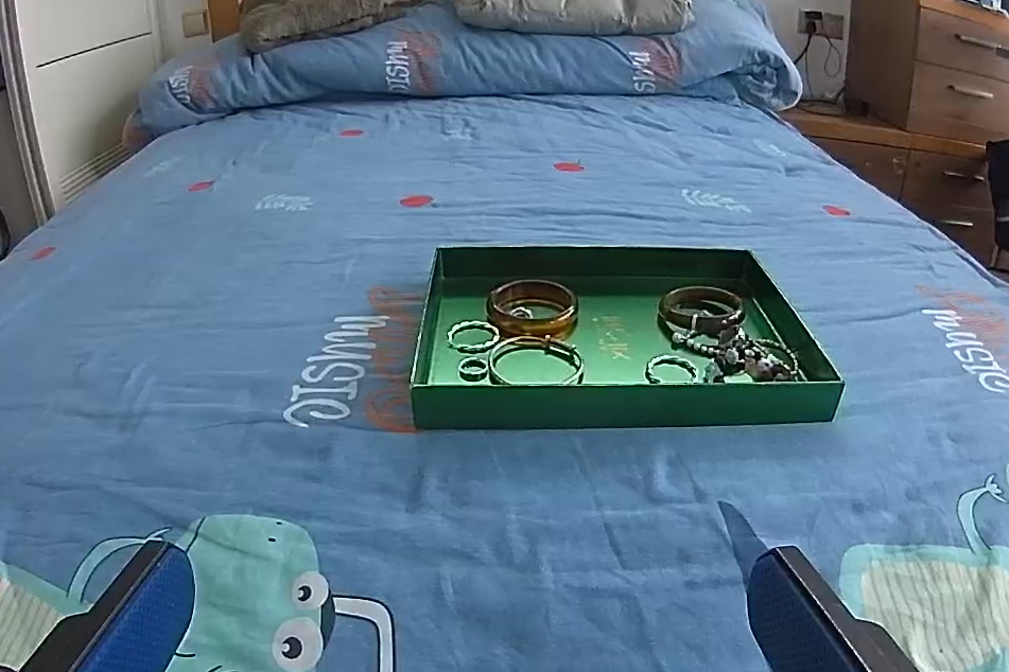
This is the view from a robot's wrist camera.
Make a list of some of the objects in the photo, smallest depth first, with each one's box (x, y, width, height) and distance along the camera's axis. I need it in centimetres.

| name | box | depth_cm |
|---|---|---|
| gold bracelet | [486, 280, 92, 59] | 54.8 |
| green tray | [411, 246, 432, 183] | 57.6 |
| wooden drawer cabinet | [786, 110, 207, 153] | 152.5 |

